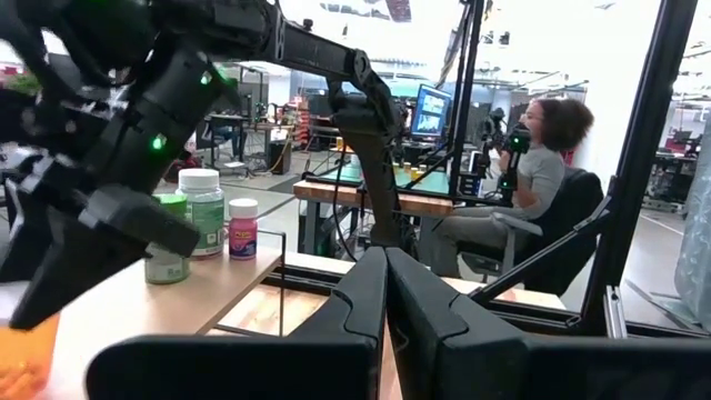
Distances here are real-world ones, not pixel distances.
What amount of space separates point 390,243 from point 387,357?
18.2 centimetres

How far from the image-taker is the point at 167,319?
1.155ft

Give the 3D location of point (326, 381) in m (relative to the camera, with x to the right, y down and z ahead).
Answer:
(-0.003, 0.018, 0.035)

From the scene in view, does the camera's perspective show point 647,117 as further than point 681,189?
No

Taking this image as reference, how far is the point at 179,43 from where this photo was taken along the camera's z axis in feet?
0.711

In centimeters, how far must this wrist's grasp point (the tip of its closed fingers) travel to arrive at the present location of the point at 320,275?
68.0

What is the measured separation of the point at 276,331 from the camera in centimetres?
59.1

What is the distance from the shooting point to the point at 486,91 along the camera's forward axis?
4.649 metres

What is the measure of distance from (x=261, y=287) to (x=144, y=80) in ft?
1.879

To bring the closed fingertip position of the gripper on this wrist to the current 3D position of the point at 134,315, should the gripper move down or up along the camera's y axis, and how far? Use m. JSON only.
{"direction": "down", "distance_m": 0.092}

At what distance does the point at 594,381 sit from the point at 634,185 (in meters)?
0.678

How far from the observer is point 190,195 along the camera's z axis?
0.458 m

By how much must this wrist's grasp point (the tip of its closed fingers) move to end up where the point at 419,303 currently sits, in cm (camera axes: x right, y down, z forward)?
(0.2, 0.0, -4.0)

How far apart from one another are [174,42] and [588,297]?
71.5 centimetres

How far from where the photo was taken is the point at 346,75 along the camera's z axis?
346 mm

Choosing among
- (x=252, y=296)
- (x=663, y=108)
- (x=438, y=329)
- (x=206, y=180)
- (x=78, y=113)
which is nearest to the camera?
(x=438, y=329)

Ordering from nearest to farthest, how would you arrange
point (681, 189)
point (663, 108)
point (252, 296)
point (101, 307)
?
point (101, 307) < point (663, 108) < point (252, 296) < point (681, 189)

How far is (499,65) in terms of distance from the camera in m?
4.463

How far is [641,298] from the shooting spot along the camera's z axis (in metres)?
2.620

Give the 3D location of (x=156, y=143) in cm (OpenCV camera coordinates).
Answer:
(-12.2, -3.6, 21.7)

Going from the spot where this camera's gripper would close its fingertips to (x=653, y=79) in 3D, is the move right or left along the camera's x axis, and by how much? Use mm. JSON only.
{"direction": "right", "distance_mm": 433}

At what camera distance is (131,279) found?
41.6 centimetres

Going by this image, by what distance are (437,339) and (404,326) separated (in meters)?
0.020

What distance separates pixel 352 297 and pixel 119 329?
356mm

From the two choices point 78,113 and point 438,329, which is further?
point 78,113

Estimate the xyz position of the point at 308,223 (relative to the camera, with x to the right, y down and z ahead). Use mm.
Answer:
(-266, 112, 1938)

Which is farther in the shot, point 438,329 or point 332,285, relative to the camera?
point 332,285
